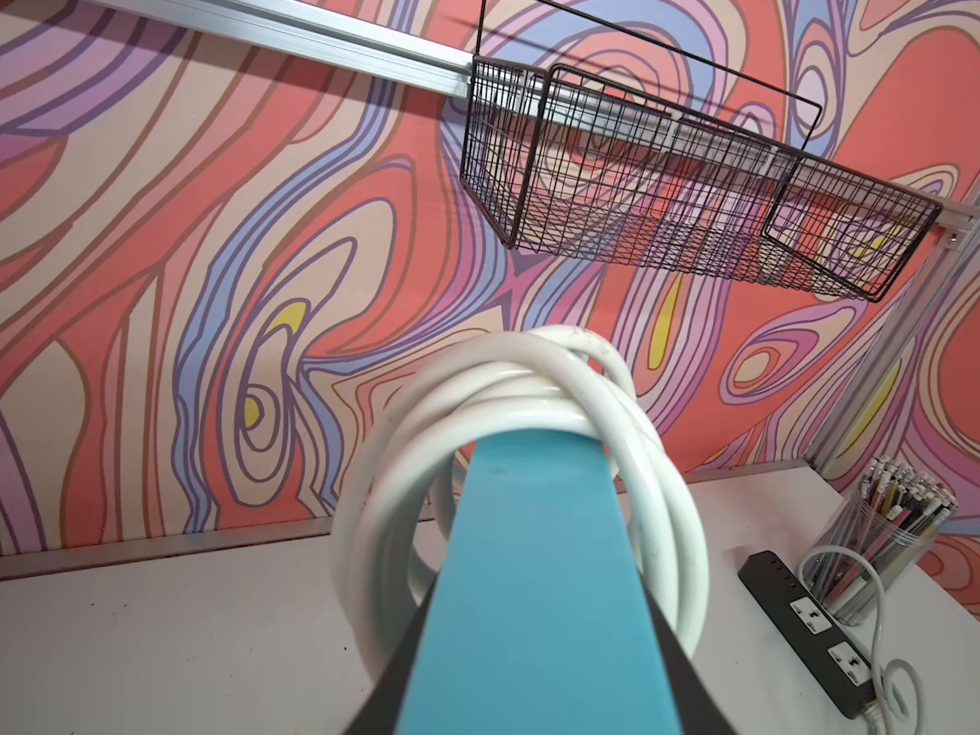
If someone meant to list the blue power strip at (540, 563) and the black power strip at (804, 629) from right to left but mistakenly went left to right, which would they name first, the black power strip at (804, 629) or the blue power strip at (540, 563)?
=> The blue power strip
Moving the black power strip at (804, 629) away from the photo's centre by pulling: which side is the puller on, left or right?
=> Right
Sorting items by how far they are from the camera, farthest first, does the black power strip at (804, 629) come after the blue power strip at (540, 563)?
=> No
